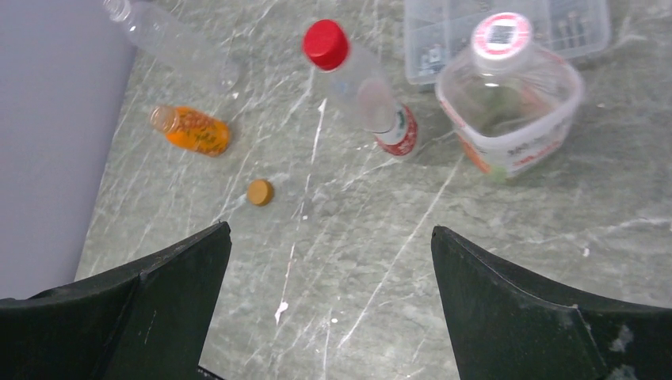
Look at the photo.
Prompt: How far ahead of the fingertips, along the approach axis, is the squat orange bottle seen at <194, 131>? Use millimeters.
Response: 315

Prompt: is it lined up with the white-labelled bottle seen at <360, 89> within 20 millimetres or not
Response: Nope

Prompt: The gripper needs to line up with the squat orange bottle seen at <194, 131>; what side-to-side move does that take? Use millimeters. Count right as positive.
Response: -217

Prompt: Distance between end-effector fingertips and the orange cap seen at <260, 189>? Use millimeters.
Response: 385

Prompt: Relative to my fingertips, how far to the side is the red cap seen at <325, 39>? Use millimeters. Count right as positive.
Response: -7

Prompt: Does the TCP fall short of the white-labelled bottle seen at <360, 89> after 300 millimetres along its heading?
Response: Nope

